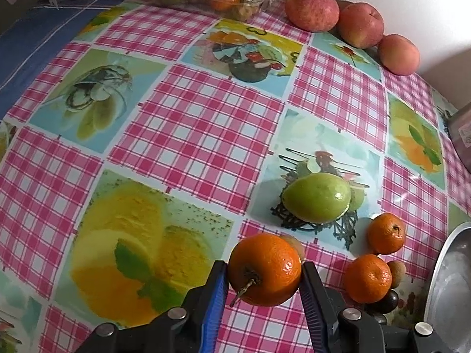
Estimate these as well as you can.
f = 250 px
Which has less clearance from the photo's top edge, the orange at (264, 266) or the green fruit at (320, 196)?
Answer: The green fruit.
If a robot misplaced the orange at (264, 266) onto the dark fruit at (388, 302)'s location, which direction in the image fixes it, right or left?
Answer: Left.
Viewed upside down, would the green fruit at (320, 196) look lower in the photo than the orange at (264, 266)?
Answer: Yes.
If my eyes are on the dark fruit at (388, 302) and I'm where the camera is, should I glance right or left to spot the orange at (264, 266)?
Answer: Left.
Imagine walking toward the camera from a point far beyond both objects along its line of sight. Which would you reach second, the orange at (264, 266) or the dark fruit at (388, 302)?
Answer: The orange.
